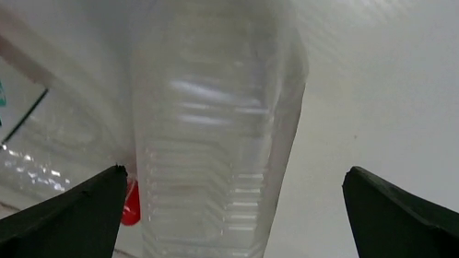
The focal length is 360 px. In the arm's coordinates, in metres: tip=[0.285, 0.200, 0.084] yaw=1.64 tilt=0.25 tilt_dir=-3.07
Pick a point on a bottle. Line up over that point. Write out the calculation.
Bottle: pixel (24, 134)
Spot straight below the gripper: (235, 64)
Offset right in the image ≈ -0.120 m
Offset up in the image ≈ -0.021 m
Image right, in the arm's axes = (cos(yaw), sin(yaw)) = (cos(1.64), sin(1.64)) = (-0.069, 0.998)
Image up, in the arm's axes = (-sin(yaw), cos(yaw)) = (-0.998, -0.069)
Move = offset right * image right + offset up * image up = -0.120 * (-0.069, 0.998) + (-0.021) * (-0.998, -0.069) = (0.029, -0.118) m
Goal = tip + move = (0.285, 0.200) + (0.029, -0.118) = (0.314, 0.082) m
Distance to move = sqrt(0.029^2 + (-0.118)^2) = 0.122 m
Lined up before moving (within 0.02 m)? 0.122 >= 0.02, so no
